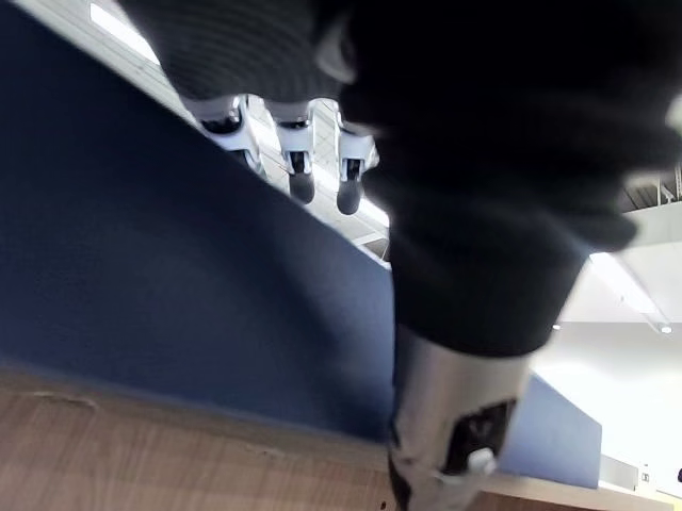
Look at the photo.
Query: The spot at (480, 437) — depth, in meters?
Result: ~0.071 meters
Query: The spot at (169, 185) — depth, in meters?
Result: ~0.065 meters
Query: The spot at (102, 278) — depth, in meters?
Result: ~0.061 meters
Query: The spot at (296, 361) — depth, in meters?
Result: ~0.086 meters
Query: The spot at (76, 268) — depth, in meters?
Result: ~0.057 meters
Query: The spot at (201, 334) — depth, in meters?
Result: ~0.072 meters
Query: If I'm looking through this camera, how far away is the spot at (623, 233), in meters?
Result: ~0.061 meters
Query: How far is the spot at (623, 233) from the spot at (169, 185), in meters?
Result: ~0.089 meters
